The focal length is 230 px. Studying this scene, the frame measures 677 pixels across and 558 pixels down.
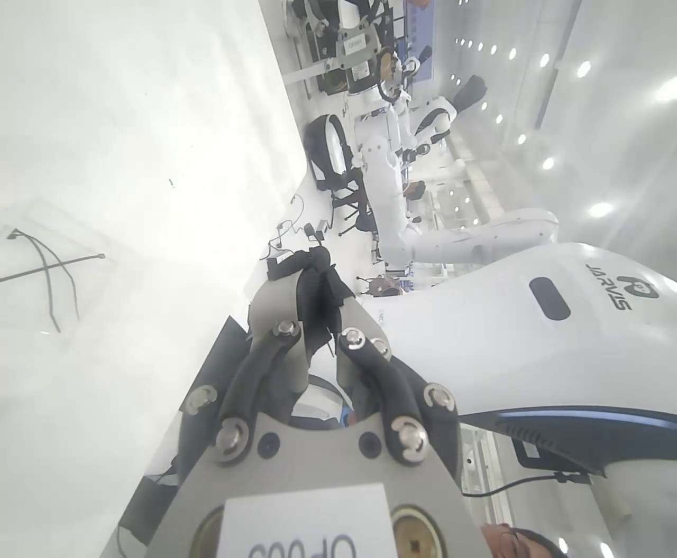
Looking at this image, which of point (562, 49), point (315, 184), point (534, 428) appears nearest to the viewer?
point (534, 428)

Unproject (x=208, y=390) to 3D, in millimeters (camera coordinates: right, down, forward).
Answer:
(-38, 37, 76)

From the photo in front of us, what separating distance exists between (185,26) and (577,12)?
6.209m

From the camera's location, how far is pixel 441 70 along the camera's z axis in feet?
16.503

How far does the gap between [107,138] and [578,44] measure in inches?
246.90

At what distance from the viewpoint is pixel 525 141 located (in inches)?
186.10

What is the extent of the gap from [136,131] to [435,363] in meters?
0.492

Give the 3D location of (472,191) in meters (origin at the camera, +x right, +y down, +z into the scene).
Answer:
(3.185, -1.875, 5.134)

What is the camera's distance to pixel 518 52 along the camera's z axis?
4.355 m

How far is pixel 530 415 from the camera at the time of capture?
0.287 metres

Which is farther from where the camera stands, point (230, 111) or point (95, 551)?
point (230, 111)

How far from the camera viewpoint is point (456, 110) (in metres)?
2.038

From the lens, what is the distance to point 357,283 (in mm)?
3902

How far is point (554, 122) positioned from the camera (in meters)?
4.136

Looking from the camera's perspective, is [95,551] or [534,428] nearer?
[95,551]

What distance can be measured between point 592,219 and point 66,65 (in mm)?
5749

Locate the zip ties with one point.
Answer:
(48,275)

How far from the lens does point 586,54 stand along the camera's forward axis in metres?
3.505
